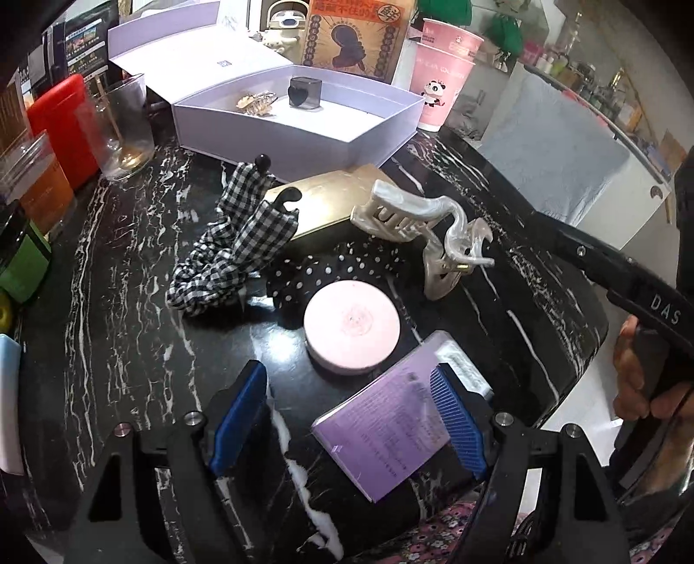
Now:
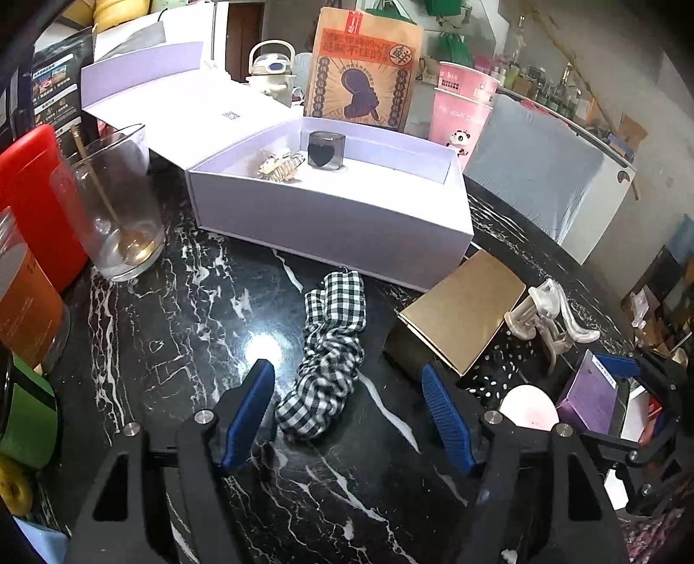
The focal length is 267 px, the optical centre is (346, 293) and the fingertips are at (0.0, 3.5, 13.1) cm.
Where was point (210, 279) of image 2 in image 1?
[172, 178]
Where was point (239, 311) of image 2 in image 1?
[178, 198]
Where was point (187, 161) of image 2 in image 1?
[174, 98]
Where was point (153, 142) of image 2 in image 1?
[155, 85]
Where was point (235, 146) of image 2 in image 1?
[219, 86]
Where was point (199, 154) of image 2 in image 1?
[186, 92]
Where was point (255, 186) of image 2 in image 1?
[227, 117]
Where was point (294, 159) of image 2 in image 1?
[267, 97]
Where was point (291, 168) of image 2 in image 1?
[264, 105]
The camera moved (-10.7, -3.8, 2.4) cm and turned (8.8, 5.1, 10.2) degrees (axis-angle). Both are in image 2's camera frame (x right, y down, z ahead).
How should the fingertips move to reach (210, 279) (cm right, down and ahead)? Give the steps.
Match in image 1: (172, 178)
Lens distortion: too large to triangulate
Depth ≈ 17.7 cm
Right of the camera ≈ -9.9 cm
Down from the camera ≈ -1.1 cm
From the fingertips = (right, down, depth) − fingertips = (-9.9, -1.1, 17.7) − (0.0, 3.5, 13.1) = (-9.9, -4.6, 4.6) cm
Between the fingers? no
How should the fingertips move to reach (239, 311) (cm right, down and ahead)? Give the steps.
Match in image 1: (178, 198)
Lens distortion: too large to triangulate
Depth ≈ 16.2 cm
Right of the camera ≈ -6.9 cm
Down from the camera ≈ 1.1 cm
From the fingertips = (right, down, depth) − fingertips = (-6.9, 1.1, 16.2) − (0.0, 3.5, 13.1) = (-6.9, -2.4, 3.1) cm
Between the fingers? no
